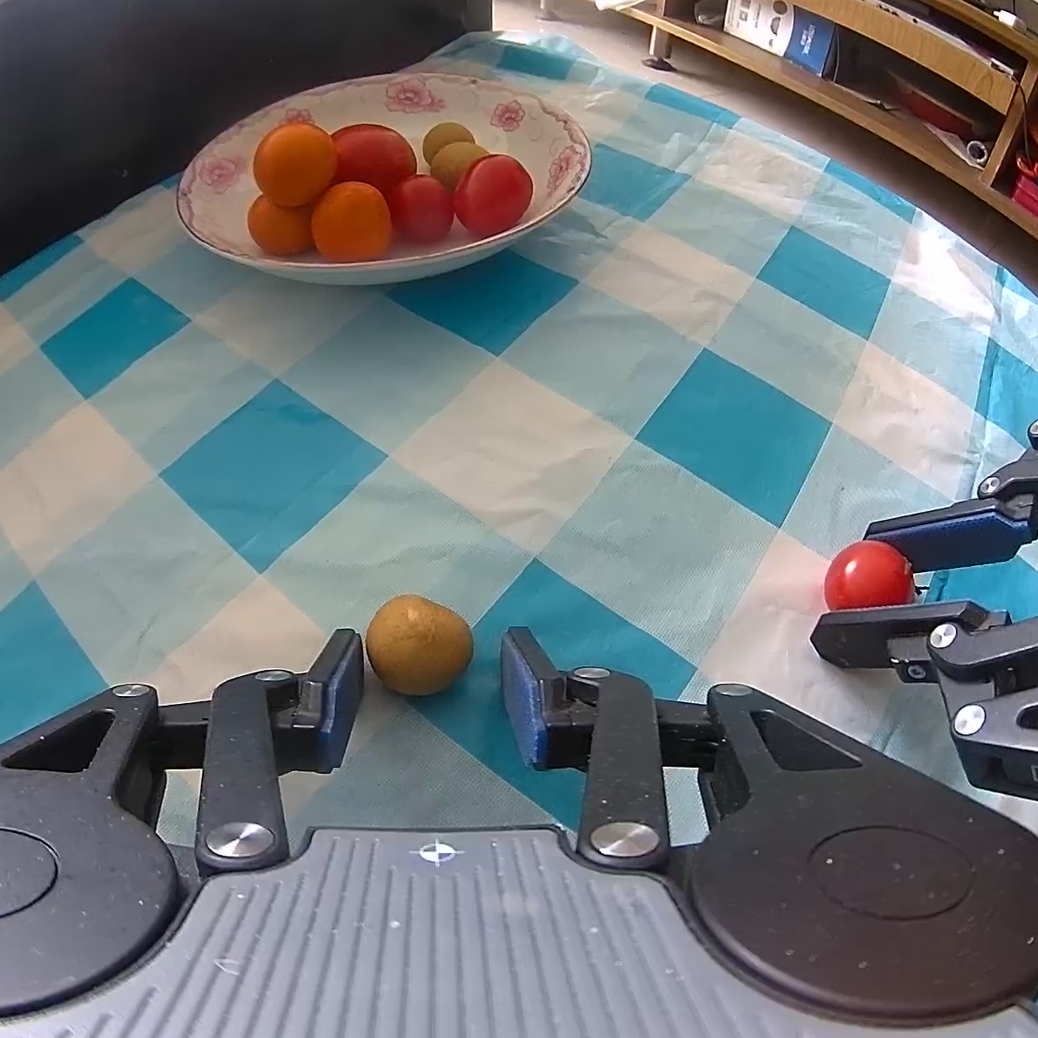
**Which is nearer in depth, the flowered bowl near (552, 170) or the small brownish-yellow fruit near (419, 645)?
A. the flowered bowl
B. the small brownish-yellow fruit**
B

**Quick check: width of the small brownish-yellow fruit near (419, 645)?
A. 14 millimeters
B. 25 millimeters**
B

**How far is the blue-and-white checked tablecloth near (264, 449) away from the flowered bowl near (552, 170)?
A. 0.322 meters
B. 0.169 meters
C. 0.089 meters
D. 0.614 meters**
B

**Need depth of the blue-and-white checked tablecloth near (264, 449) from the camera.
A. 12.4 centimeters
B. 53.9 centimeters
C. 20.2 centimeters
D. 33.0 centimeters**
C

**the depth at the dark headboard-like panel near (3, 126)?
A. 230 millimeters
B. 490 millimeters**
A

